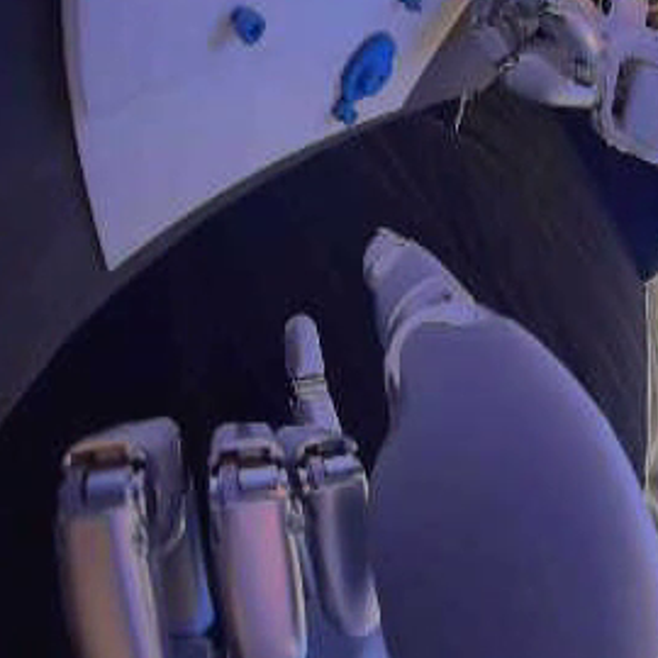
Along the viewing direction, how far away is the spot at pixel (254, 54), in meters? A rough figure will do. The camera is 0.18 meters from the spot at pixel (254, 54).
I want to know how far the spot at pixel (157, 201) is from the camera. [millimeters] Depth: 208 millimeters.
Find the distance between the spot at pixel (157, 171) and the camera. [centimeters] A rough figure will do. It's 19 centimeters away.
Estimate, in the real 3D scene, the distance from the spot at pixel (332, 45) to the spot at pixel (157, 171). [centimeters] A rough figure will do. Approximately 14 centimeters.
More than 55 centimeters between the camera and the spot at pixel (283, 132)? no
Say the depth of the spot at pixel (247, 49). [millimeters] Close to 172 millimeters.
